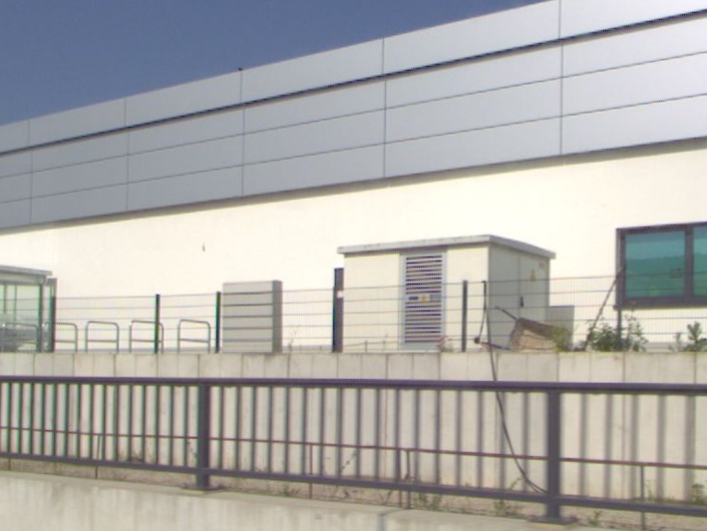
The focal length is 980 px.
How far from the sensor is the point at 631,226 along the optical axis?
1842cm

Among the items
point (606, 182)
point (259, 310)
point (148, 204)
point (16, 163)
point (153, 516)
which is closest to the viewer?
point (153, 516)

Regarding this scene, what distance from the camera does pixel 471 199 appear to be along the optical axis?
20586 millimetres

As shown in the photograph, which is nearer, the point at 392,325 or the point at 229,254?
the point at 392,325

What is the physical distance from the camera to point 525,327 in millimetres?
15199

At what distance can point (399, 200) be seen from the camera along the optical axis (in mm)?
21700

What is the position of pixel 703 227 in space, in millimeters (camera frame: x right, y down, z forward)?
(6427, -674, 17876)

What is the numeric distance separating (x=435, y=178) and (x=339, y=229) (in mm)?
2720

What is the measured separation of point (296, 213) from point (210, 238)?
2816 millimetres

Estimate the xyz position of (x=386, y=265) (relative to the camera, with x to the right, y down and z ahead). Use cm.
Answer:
(59, 3, 1750)

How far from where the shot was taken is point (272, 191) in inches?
934

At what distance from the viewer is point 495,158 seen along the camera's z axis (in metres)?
20.1

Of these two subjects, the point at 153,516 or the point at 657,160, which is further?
the point at 657,160

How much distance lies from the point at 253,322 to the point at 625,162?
7.59 metres

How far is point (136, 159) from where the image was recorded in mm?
26797

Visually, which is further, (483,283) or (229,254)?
(229,254)

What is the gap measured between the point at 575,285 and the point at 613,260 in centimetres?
87

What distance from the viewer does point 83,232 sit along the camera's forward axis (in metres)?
28.2

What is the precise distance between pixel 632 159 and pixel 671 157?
2.45 feet

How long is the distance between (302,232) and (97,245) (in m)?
7.44

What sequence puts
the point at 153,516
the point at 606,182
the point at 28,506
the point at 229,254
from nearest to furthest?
the point at 153,516, the point at 28,506, the point at 606,182, the point at 229,254

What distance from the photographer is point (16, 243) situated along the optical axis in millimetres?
29990

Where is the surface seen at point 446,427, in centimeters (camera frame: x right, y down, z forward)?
(147, 247, 1528)
